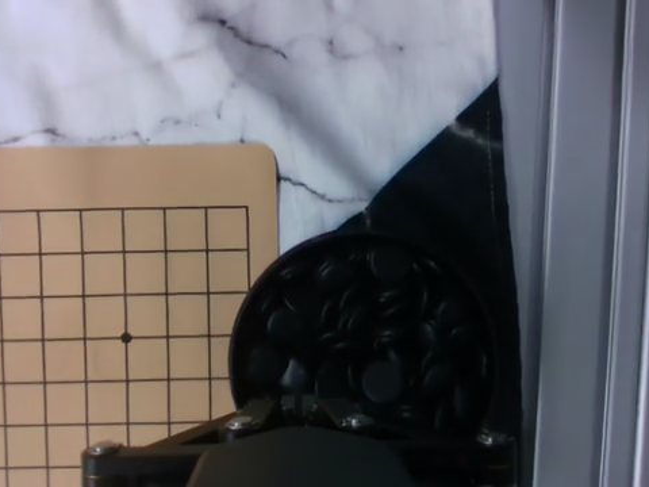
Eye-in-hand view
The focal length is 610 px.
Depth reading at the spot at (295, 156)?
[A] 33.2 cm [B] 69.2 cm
[A]
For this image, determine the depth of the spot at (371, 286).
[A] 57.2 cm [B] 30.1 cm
[B]
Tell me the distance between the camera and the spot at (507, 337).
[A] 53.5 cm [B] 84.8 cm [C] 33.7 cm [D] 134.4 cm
[C]
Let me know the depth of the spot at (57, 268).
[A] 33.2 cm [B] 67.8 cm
[A]
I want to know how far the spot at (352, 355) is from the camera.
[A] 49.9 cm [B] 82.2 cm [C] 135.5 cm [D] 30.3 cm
[D]
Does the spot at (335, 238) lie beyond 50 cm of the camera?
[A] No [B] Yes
[A]
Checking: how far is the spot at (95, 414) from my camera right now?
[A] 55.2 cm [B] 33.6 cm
[B]
